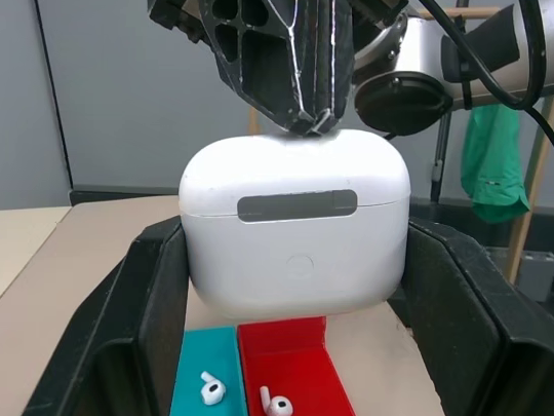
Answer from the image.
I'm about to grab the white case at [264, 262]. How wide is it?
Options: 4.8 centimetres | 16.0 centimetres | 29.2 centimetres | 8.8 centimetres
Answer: 4.8 centimetres
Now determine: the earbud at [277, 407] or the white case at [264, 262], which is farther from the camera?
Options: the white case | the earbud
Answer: the earbud
